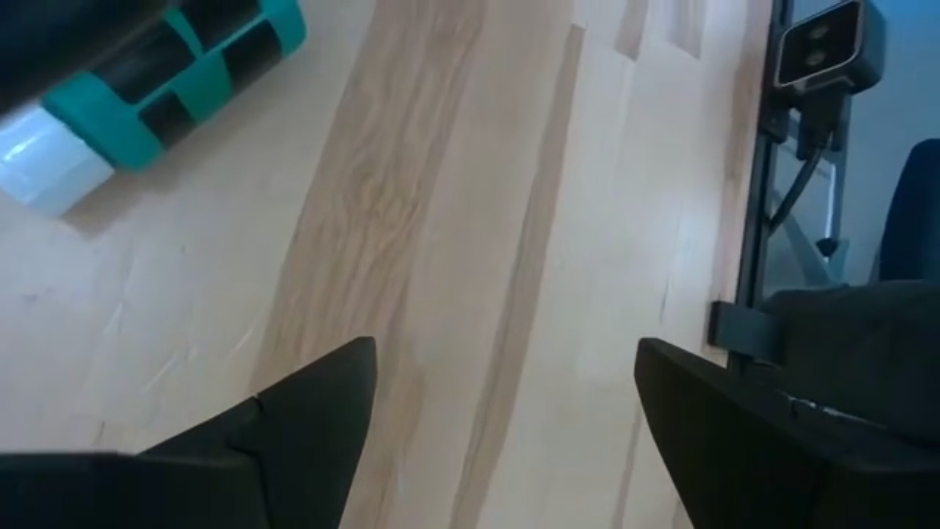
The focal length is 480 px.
Question: What is the Euclidean distance from the gripper fingertips to the white cap?
Answer: 0.133 m

